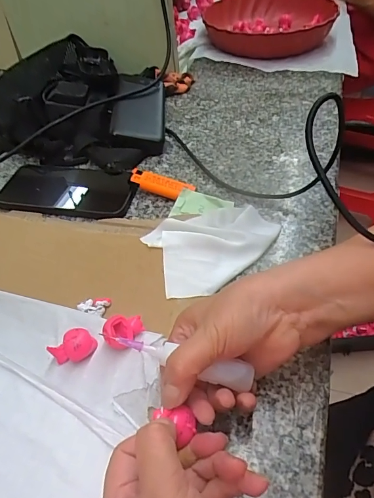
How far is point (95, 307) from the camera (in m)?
0.34
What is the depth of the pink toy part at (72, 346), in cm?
30.3
